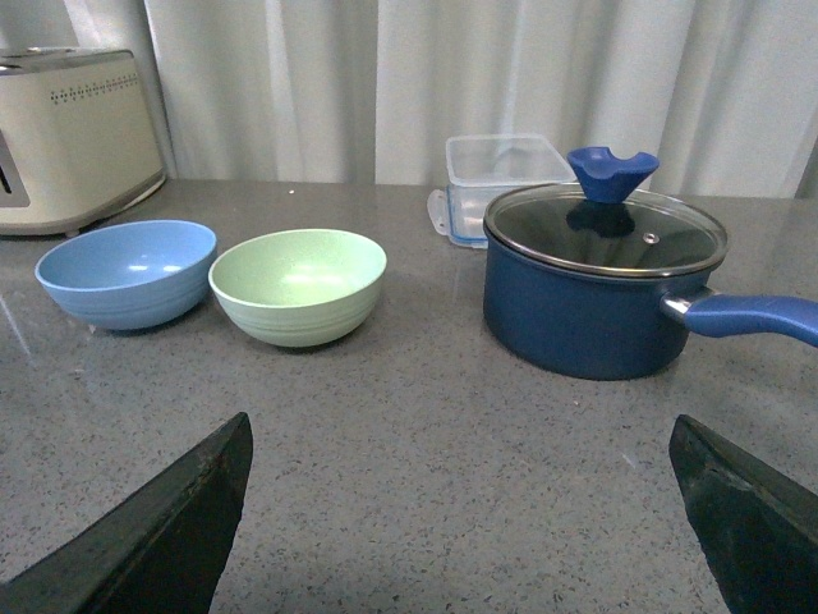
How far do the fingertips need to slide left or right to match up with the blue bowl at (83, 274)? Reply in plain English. Measured sideways from the fingers, the position of the blue bowl at (83, 274) is 281 millimeters to the left.
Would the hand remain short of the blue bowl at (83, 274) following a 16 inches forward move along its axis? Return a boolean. false
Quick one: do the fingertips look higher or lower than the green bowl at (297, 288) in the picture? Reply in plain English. In the picture, the fingertips appear lower than the green bowl at (297, 288).
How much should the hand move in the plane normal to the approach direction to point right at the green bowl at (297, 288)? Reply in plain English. In the end effector's frame, pointing the fingers straight at the green bowl at (297, 288) calls for a shift of 106 millimeters to the left and 131 millimeters down.
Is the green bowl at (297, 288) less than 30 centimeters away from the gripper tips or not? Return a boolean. false
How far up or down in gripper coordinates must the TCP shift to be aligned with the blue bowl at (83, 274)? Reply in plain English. The TCP, moving up or down in the end effector's frame to center on the blue bowl at (83, 274), needs to go 113 millimeters down.
